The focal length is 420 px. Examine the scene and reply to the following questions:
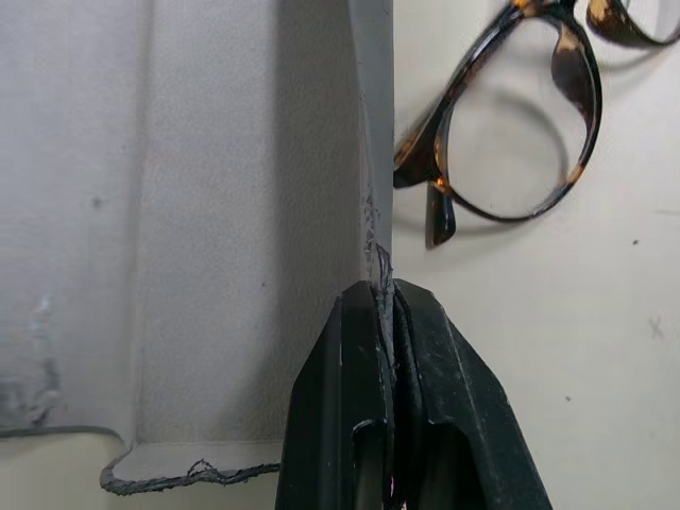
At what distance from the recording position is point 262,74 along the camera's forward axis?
12.3 cm

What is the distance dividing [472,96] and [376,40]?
0.125 feet

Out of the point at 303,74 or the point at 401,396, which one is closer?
the point at 401,396

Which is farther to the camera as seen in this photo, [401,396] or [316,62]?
[316,62]

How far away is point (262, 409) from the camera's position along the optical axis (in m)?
0.105

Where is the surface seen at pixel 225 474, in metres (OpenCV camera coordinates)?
(-0.027, 0.051, 0.097)

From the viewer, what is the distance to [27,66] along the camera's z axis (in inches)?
5.23

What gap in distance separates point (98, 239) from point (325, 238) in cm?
6.5

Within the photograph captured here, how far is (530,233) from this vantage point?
121mm

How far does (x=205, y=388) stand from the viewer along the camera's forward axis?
107 mm

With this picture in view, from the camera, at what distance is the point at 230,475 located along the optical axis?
0.318 feet

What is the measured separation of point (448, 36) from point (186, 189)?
3.71 inches

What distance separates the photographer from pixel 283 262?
0.372 ft

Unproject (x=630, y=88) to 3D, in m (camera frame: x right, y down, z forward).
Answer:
(0.089, -0.052, 0.128)

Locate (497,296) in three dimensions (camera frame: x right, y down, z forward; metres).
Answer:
(0.044, 0.011, 0.118)

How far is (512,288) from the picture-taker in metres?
0.118

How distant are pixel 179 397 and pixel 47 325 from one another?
1.72 inches

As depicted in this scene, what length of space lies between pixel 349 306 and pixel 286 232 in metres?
0.043

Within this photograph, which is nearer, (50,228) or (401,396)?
(401,396)

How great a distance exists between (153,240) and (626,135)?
142 mm

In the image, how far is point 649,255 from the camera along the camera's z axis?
0.387ft
